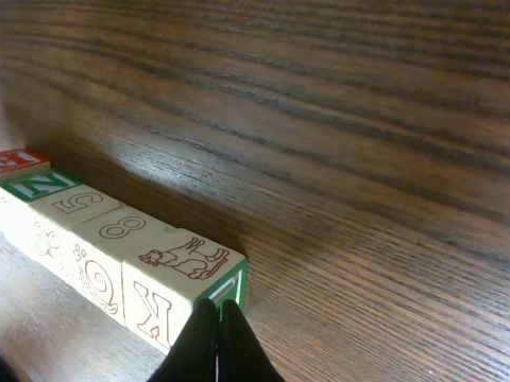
Along the tool's pointing axis, how far past the tip is the picture block at (184, 270)?
0.7 inches
how much left or right till im lined up with the picture block at (184, 270)
left by 0.4 inches
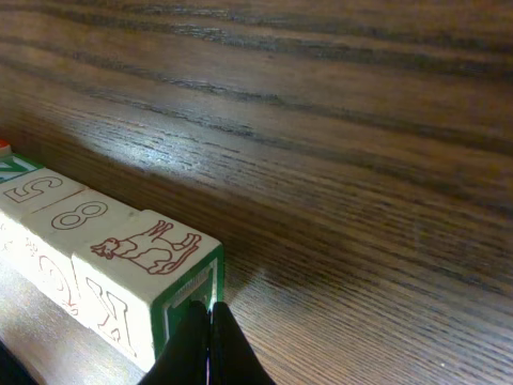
how much left or right till im lined up with the picture block at (149, 265)
left by 0.6 inches
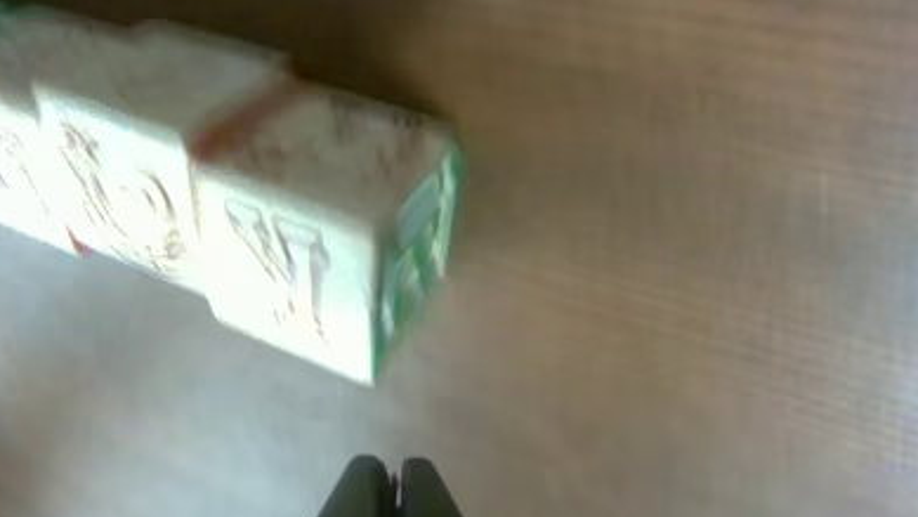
how much left or right till im lined up with the picture block at (329, 185)
left by 0.3 inches
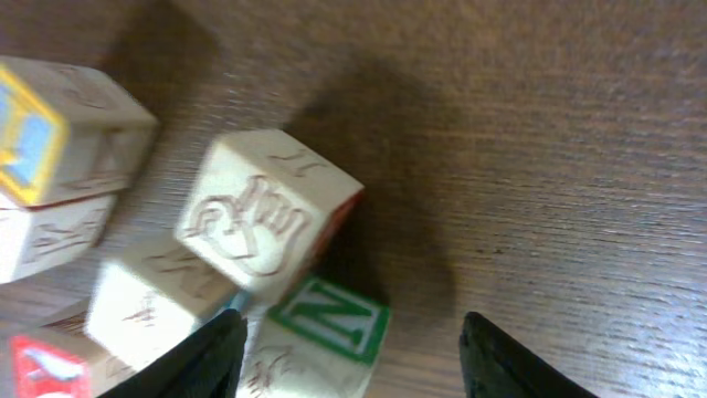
how much left or right till im lined up with the picture block at (77, 127)
left by 2.8 inches
